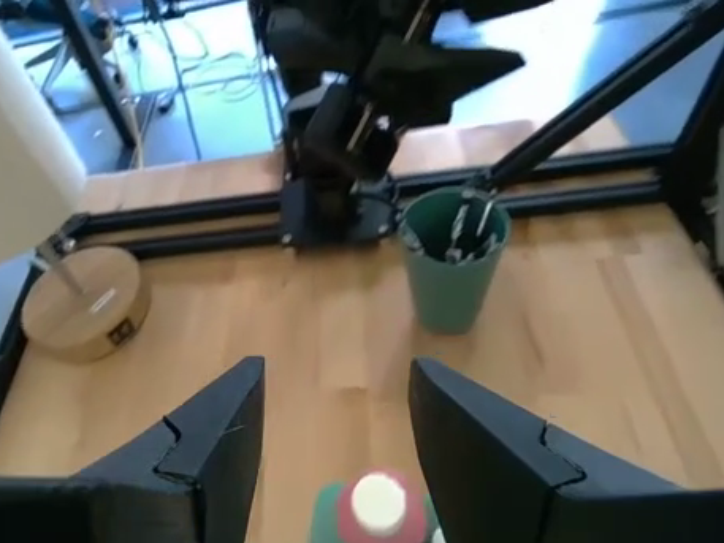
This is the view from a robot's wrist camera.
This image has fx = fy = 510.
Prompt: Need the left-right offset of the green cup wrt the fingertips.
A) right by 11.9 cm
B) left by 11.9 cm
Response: A)

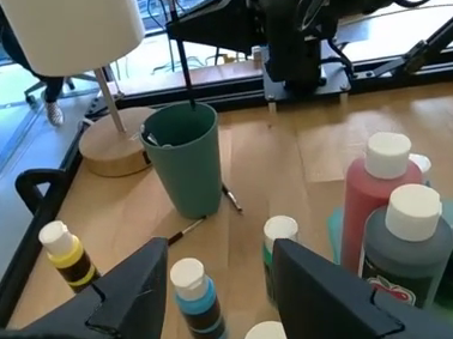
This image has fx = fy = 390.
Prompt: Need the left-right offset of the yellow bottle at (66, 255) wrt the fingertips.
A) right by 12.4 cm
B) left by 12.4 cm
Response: B)

